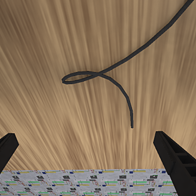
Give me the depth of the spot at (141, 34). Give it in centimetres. Roughly 13.8 cm.
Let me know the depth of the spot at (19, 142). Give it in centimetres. Roughly 25.8 cm.
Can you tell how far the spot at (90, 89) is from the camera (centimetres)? Roughly 17.9 cm.
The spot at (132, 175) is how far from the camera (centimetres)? Roughly 154.0 cm.
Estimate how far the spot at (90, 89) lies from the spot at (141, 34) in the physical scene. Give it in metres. Roughly 0.085 m.
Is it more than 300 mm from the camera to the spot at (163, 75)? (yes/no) No.
